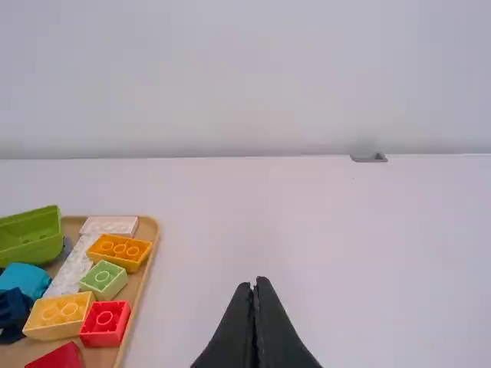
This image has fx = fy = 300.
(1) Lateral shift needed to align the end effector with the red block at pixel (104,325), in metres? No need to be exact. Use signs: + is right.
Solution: -0.13
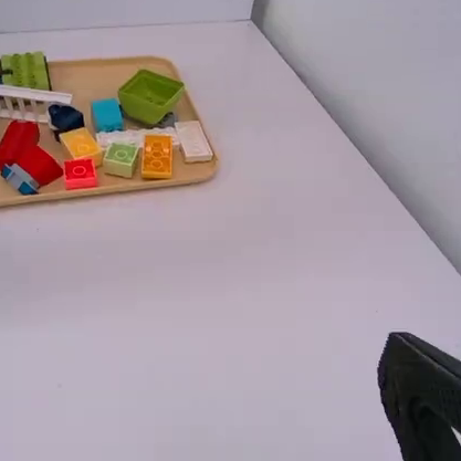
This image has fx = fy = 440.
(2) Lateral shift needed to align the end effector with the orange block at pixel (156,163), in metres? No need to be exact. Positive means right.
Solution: -0.02
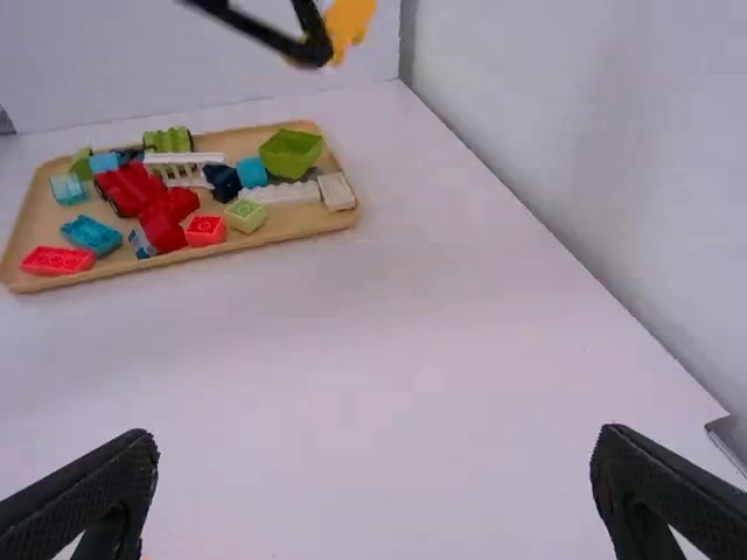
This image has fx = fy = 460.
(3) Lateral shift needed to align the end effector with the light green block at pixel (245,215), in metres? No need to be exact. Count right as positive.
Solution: -0.14
